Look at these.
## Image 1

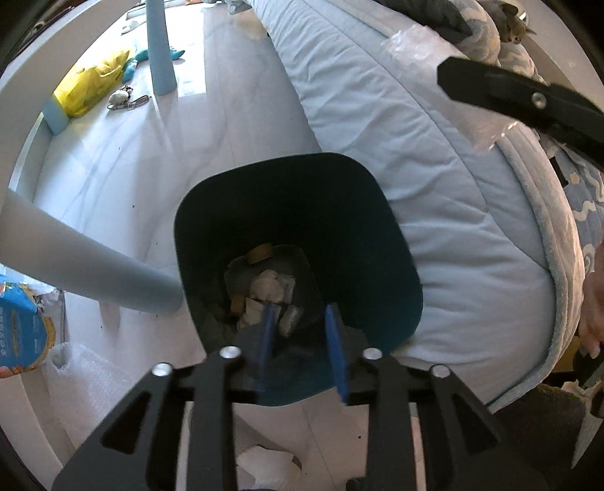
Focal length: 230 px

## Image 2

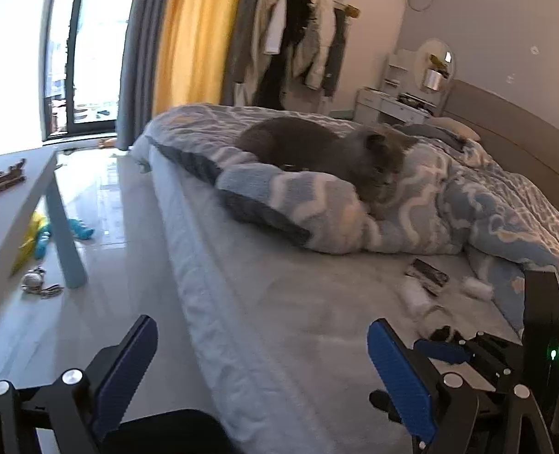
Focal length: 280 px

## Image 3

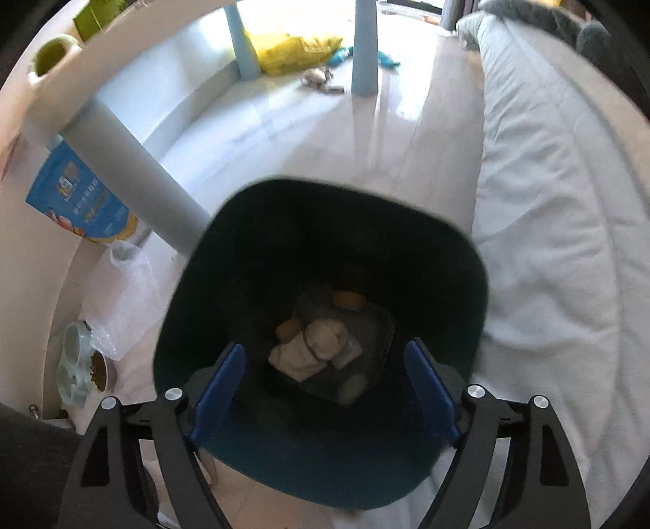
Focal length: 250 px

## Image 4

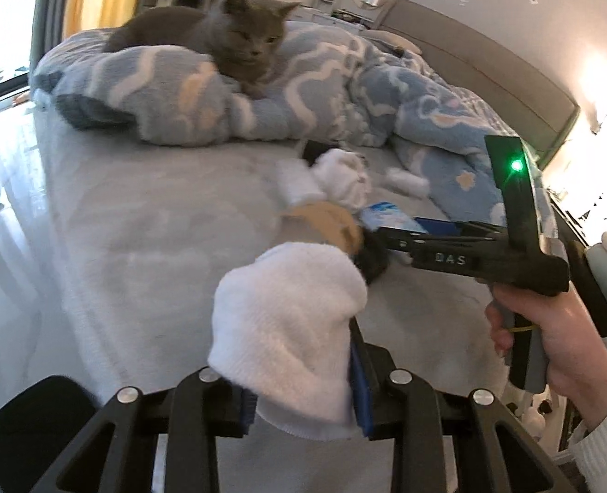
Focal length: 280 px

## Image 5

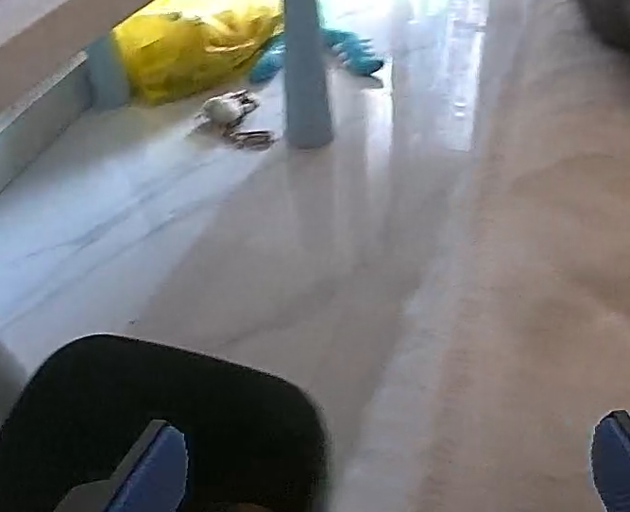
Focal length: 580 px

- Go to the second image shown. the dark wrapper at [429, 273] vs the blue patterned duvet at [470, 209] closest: The dark wrapper.
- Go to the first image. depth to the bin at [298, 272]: 0.474 metres.
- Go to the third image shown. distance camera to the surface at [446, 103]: 0.599 metres.
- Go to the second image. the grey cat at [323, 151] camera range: 0.490 metres.
